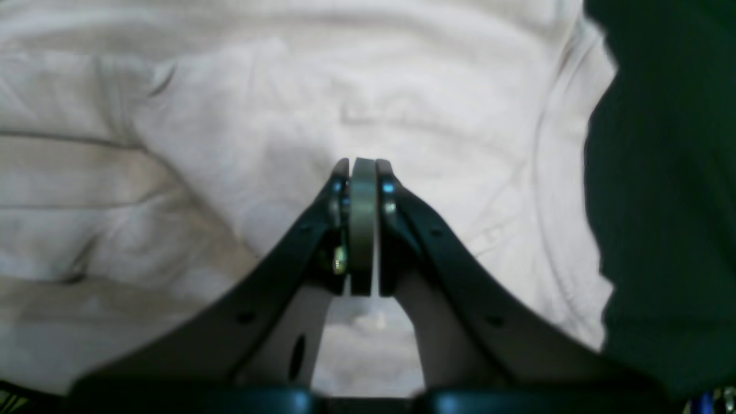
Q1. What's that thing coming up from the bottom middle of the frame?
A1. It's a dark gripper, probably the camera rig's own.

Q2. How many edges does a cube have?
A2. 12 edges

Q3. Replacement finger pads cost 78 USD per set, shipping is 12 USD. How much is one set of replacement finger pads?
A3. 78 USD

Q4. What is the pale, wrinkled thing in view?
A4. It's a piece of rumpled cloth, possibly a garment.

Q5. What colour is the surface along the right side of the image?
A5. Dark green

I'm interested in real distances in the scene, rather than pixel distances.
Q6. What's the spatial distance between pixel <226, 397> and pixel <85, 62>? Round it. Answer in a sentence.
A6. In the real scene, pixel <226, 397> and pixel <85, 62> are separated by 19 cm, point to point.

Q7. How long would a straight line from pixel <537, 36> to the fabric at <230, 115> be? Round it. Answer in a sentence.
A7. The distance from pixel <537, 36> to the fabric at <230, 115> is 18 cm.

